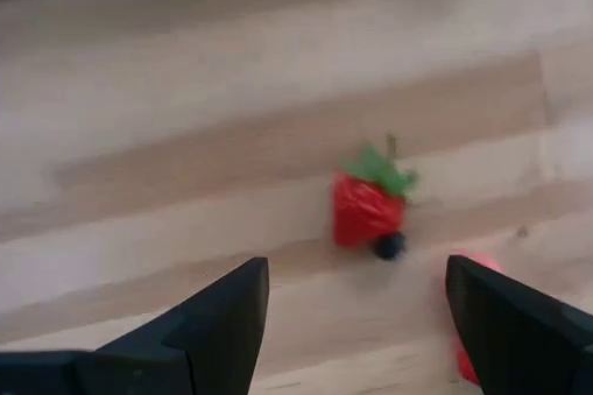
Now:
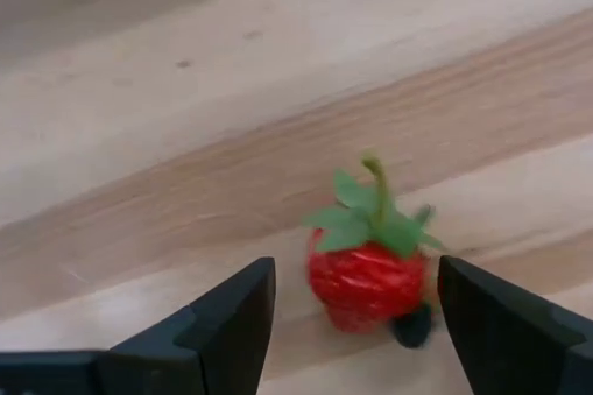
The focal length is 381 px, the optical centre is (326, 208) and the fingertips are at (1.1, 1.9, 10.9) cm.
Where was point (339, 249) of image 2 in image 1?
[359, 182]
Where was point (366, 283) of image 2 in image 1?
[372, 207]
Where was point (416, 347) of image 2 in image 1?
[389, 259]
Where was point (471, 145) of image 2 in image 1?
[433, 134]
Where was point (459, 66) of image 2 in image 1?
[429, 82]
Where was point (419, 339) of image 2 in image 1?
[392, 253]
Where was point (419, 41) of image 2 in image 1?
[404, 63]
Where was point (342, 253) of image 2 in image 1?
[360, 186]
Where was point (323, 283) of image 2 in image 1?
[345, 203]
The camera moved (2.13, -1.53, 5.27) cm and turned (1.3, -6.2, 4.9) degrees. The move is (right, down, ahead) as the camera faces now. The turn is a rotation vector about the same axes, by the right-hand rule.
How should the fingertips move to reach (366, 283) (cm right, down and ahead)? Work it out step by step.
Match in image 1: (372, 207)
Lens distortion: small
Without the rotation = (372, 207) rotated by (-1.3, 6.2, -4.9) degrees = (415, 210)
Parallax in y = 210 - 283 = -73 px
Pixels from centre = 210 - 208 = 2 px
Depth = (focal length × move down - pixels from centre × move ahead) / parallax = (381 × (-1.53) - 2 × 5.27) / (-73) = (-582.93 - 10.54) / (-73) = -593.47 / (-73) = 8.1 cm
Right of the camera = (x - centre x) × depth / focal length = (366 - 326) × 8.1 / 381 = 0.9 cm
Down from the camera = (y - centre y) × depth / focal length = (283 - 208) × 8.1 / 381 = 1.6 cm
From the fingertips = (right, down, depth) - fingertips = (0.9, 1.6, 8.1) - (1.1, 1.9, 10.9) = (-0.2, -0.3, -2.8) cm
If I closed now, would that point be between the fingertips? maybe
